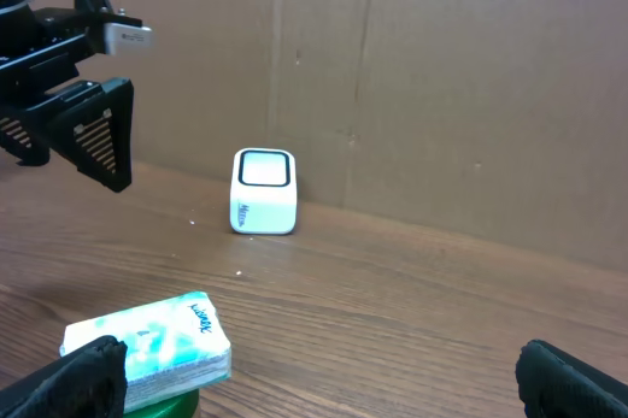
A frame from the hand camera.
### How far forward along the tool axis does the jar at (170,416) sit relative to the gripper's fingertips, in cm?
5.8

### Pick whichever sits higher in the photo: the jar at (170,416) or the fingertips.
the fingertips

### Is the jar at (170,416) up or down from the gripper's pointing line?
down

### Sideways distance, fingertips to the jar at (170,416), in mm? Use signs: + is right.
-78

